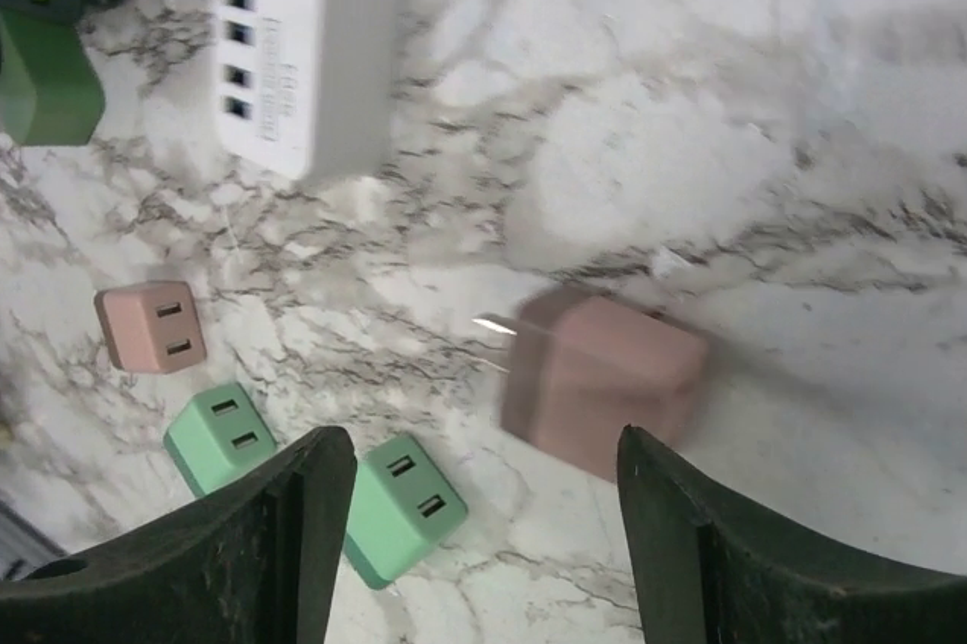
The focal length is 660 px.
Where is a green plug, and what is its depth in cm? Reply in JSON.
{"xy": [218, 441], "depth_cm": 29.2}
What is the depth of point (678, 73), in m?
0.158
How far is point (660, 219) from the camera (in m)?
0.171
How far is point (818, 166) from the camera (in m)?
0.146
